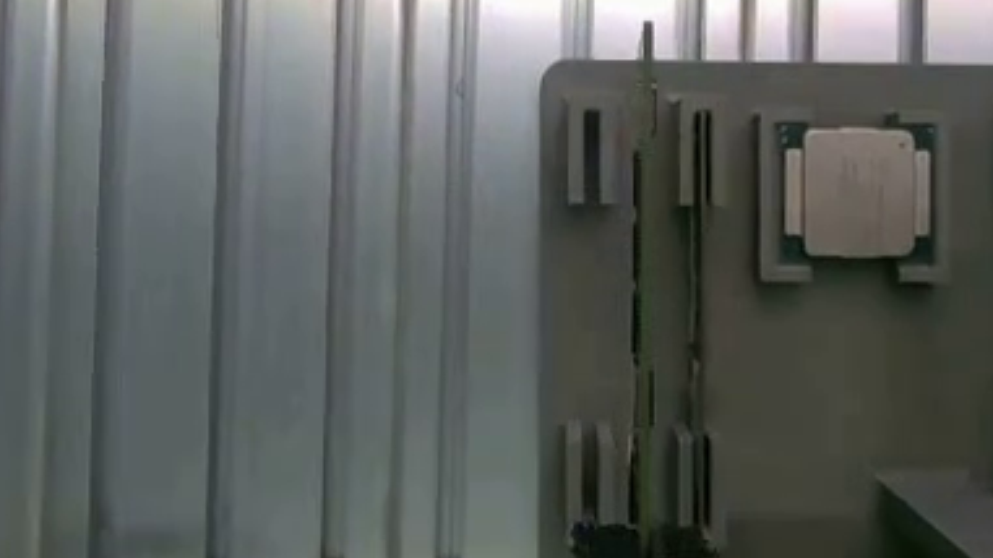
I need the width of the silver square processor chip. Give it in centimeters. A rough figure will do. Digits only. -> 4
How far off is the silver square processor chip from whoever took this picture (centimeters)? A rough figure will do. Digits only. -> 34
